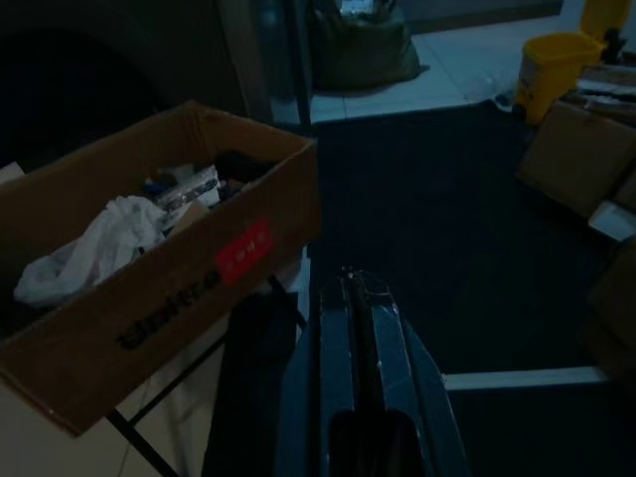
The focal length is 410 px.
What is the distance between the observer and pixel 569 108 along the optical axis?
3.635ft

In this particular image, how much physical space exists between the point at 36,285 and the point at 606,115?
50.67 inches

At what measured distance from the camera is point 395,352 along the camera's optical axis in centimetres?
7.2

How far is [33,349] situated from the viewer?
0.393 metres

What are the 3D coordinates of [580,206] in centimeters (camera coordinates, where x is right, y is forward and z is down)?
(70.0, 109.4, -9.0)

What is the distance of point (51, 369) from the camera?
0.414 m

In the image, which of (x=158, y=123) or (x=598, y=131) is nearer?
(x=158, y=123)

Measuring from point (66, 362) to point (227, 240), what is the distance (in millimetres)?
219

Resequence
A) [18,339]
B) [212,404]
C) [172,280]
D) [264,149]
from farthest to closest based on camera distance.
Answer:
[212,404]
[264,149]
[172,280]
[18,339]

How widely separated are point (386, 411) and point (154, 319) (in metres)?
0.481

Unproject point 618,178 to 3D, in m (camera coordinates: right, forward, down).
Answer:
(0.750, 1.023, -0.154)

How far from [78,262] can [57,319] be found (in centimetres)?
22.0

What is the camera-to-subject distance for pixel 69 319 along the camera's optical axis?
409 mm

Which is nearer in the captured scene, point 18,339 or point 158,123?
point 18,339

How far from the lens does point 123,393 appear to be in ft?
1.656

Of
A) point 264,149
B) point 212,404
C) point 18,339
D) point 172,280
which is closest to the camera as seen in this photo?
point 18,339

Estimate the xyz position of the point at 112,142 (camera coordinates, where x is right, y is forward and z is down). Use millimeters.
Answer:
(-344, 667, -160)

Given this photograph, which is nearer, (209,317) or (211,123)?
(209,317)

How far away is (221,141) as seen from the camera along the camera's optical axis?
726 mm

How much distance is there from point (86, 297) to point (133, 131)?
1.221ft

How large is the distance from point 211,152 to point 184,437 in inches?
23.17

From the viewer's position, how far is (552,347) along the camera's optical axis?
2.973ft

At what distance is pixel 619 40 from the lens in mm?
1130
